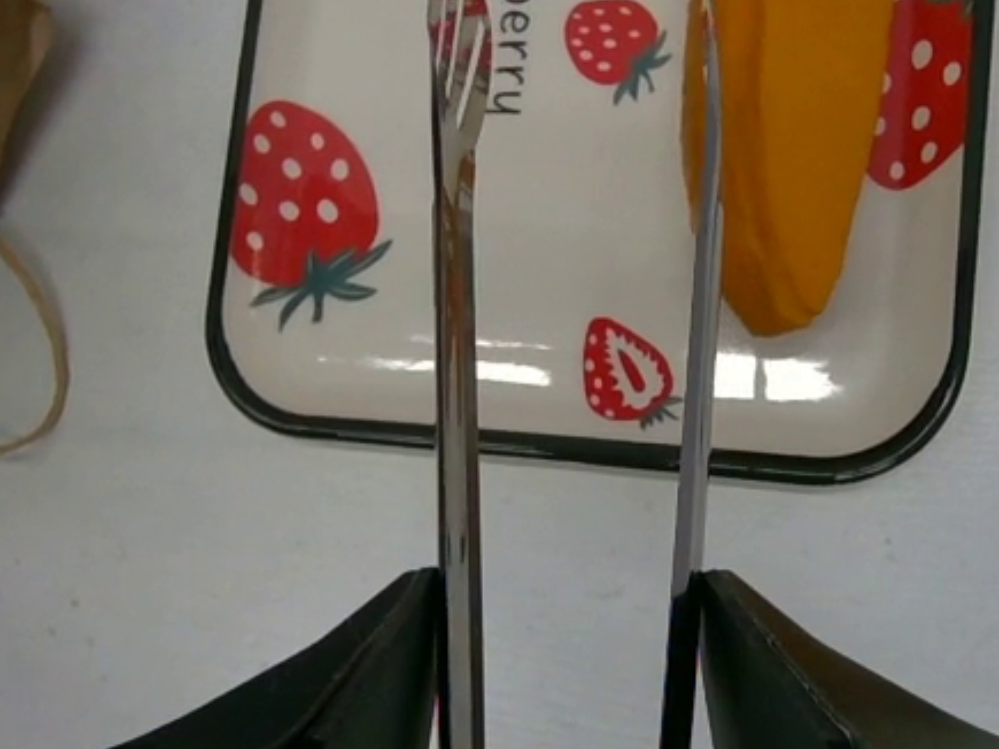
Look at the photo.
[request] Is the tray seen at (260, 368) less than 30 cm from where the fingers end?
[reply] Yes.
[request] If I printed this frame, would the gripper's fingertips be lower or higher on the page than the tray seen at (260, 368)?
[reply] Lower.
